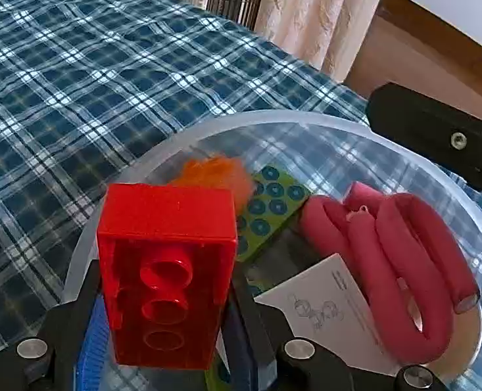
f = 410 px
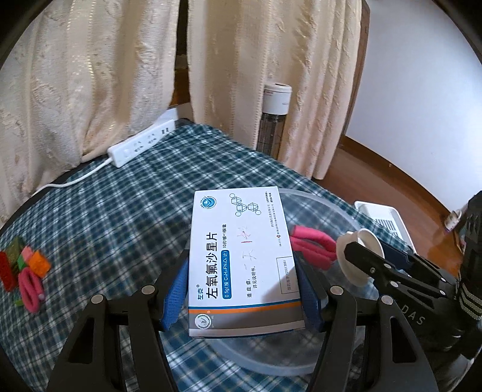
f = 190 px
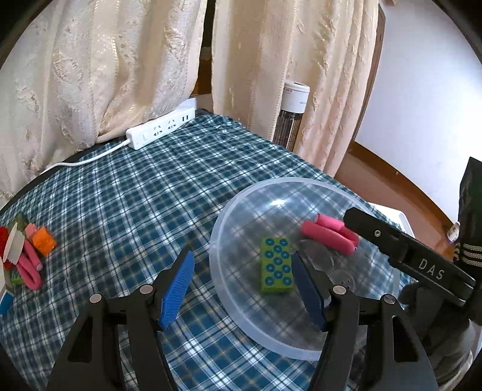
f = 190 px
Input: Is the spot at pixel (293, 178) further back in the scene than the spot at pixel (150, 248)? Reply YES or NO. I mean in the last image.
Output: YES
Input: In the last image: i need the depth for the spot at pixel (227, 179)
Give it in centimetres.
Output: ~28.6cm
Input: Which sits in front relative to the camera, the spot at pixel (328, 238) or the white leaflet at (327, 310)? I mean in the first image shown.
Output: The white leaflet at (327, 310)
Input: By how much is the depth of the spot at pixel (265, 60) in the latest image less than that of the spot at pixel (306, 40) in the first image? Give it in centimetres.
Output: 83.2cm
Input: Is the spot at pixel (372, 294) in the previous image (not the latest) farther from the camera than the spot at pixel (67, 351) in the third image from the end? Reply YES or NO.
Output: YES
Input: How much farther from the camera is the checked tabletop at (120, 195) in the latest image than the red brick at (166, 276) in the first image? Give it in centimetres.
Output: 15.1cm
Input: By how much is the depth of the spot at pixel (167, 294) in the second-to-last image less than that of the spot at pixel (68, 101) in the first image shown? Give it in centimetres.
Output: 16.9cm
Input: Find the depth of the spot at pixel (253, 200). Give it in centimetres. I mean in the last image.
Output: ~23.7cm
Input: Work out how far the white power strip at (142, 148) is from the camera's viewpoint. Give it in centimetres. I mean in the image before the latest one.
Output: ~37.2cm
